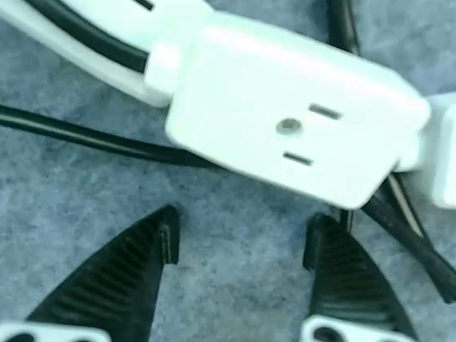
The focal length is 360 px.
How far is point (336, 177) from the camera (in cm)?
9.2
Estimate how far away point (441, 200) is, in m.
0.107
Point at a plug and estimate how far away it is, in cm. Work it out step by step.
Pixel: (282, 108)
Edge pixels: (149, 58), (401, 153)
Size in pixels = √((401 − 149)² + (153 − 58)²) = 269 px
Physical size ≈ 6.5 cm
Distance from the camera = focal length × physical size / size in pixels = 360 × 6.5 / 269 = 8.7 cm
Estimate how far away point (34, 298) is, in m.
0.151
